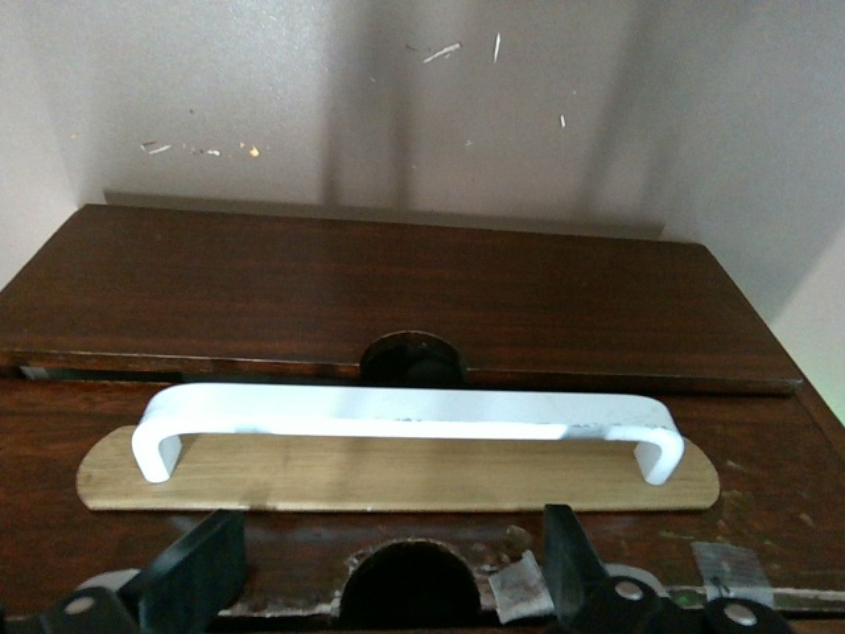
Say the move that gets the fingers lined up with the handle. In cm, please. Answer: 0.6 cm right and 3.9 cm up.
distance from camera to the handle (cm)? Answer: 14.4 cm.
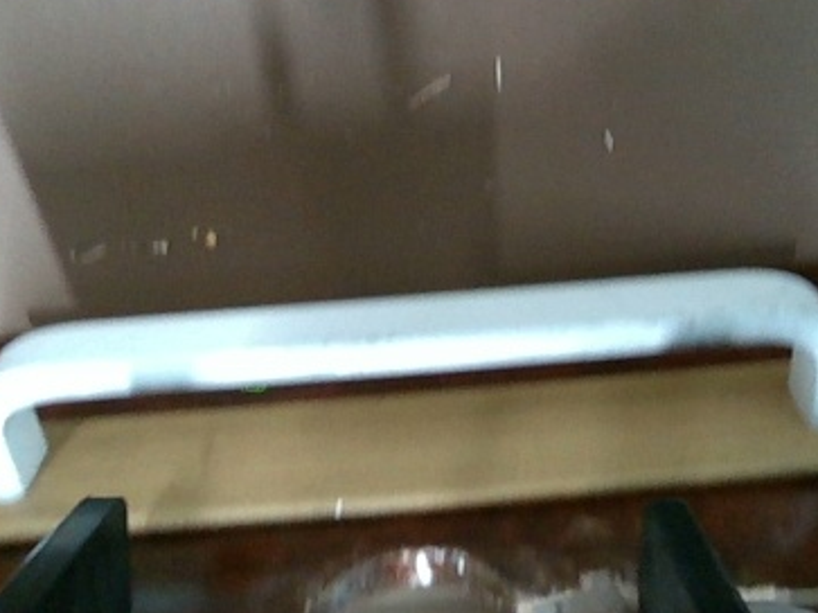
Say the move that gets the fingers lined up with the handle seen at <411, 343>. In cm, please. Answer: 0.3 cm right and 2.6 cm up.
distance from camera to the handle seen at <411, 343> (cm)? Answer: 19.3 cm.
